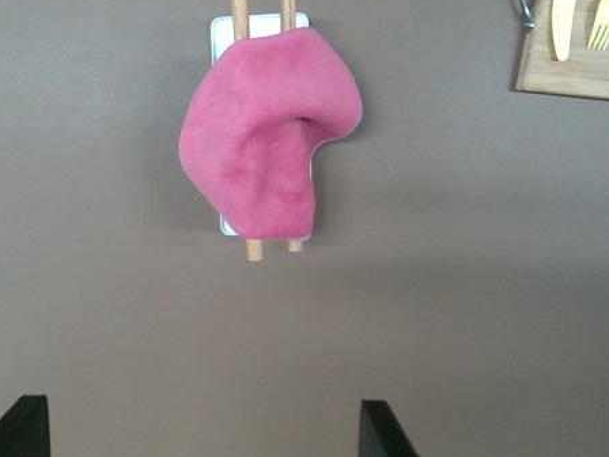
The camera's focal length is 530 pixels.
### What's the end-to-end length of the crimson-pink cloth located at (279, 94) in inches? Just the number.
7.6

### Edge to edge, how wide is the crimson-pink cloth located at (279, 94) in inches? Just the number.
5.2

